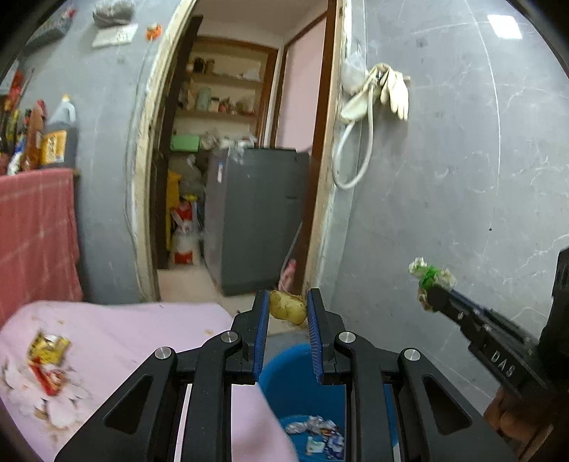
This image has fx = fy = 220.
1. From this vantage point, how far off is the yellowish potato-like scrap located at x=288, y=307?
Approximately 11.3 centimeters
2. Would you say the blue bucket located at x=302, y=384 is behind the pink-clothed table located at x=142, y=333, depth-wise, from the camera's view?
Yes
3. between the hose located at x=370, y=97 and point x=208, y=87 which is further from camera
Point x=208, y=87
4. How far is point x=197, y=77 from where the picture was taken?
Approximately 144.0 centimeters
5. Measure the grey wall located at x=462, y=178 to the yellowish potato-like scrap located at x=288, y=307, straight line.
Approximately 65.4 centimeters
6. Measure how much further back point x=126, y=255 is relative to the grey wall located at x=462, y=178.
Approximately 13.1 centimeters
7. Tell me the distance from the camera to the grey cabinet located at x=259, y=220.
Approximately 117.5 centimeters
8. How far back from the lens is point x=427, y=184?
Approximately 57.9 centimeters
